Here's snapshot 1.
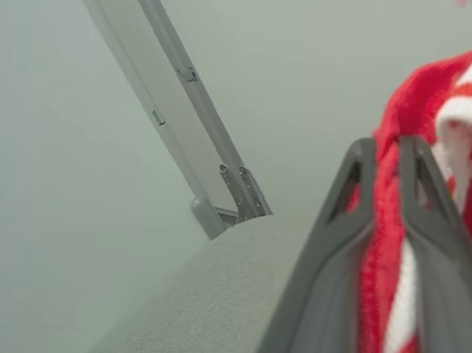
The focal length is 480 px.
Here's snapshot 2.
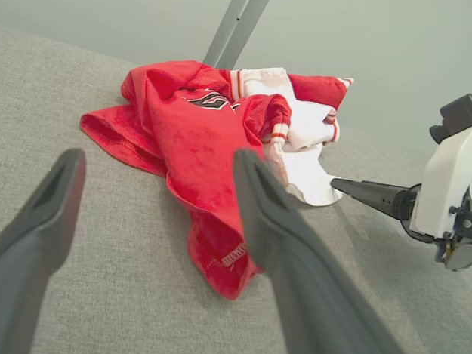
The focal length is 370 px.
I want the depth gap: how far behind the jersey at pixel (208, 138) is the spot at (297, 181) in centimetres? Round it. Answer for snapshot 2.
7
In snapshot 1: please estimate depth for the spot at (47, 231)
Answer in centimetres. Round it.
95
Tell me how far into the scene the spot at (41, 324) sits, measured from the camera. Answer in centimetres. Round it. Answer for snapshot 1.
96
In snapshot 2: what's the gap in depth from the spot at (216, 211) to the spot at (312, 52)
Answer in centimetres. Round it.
62
